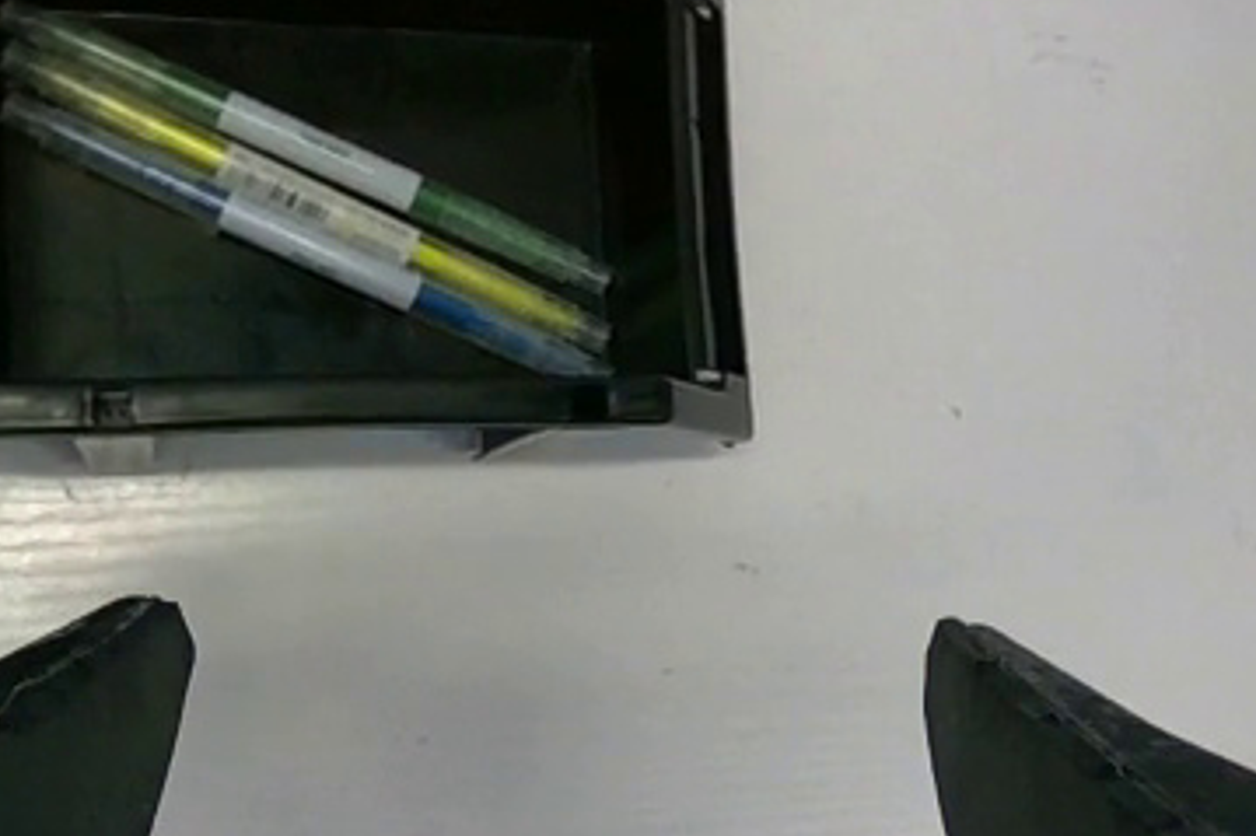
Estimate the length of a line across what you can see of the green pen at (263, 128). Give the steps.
True size ≈ 15.2 cm
Edges: (2, 11), (608, 283)
Size in pixels = √((608 − 2)² + (283 − 11)²) = 664 px
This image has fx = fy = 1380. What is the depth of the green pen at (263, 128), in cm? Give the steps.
Distance = focal length × true size ÷ size in pixels = 1380 × 15.2 ÷ 664 = 31.6 cm
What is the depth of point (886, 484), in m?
0.375
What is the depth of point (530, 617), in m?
0.343
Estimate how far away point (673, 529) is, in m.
0.356
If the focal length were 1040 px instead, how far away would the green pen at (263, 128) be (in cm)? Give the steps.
Distance = focal length × true size ÷ size in pixels = 1040 × 15.2 ÷ 664 = 23.8 cm
